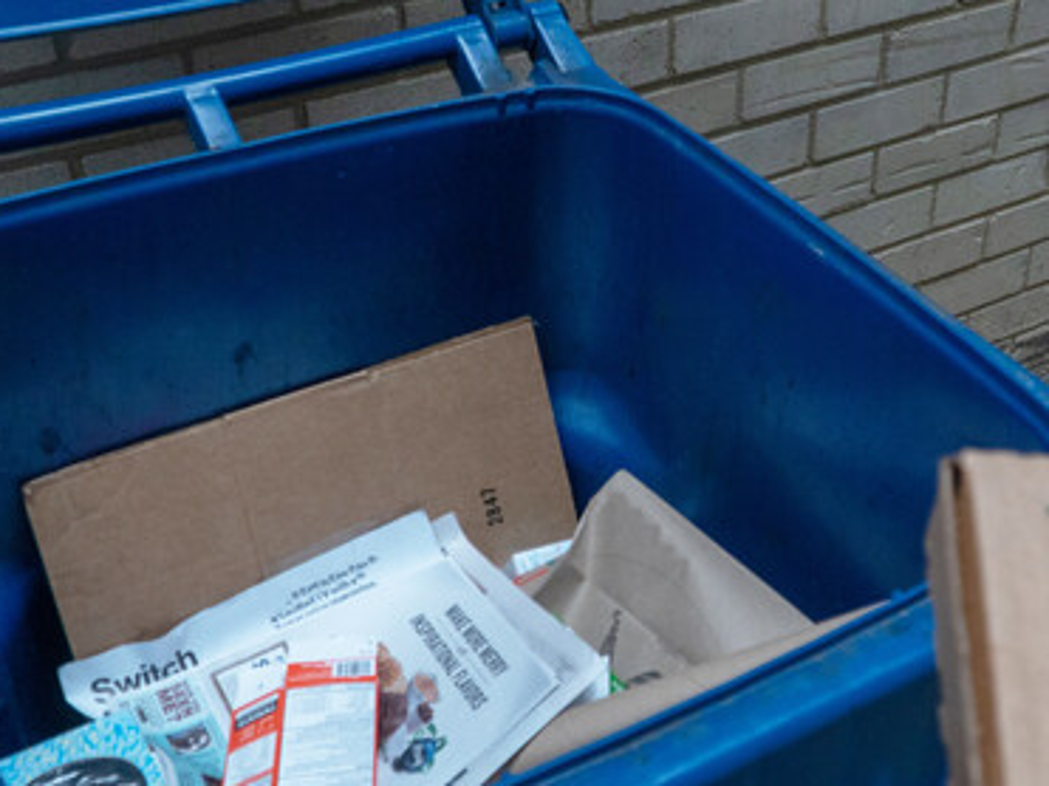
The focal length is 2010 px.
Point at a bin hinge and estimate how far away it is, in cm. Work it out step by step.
Pixel: (561, 52)
Edge pixels: (530, 7), (606, 89)
Span in pixels = sqrt((606 - 530)^2 + (89 - 7)^2) = 112 px
Real span ≈ 8.3 cm
Depth = focal length * real span / span in pixels = 2010 * 8.3 / 112 = 149.0 cm
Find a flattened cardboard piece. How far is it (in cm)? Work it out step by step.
Pixel: (303, 484)
Edge pixels: (49, 564), (547, 411)
Span in pixels = sqrt((547 - 49)^2 + (564 - 411)^2) = 521 px
Real span ≈ 39.1 cm
Depth = focal length * real span / span in pixels = 2010 * 39.1 / 521 = 150.8 cm
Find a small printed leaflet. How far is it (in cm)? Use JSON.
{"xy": [326, 753], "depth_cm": 135.5}
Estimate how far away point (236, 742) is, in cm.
137.8
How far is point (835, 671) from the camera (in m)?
1.057
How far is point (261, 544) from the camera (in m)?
1.506
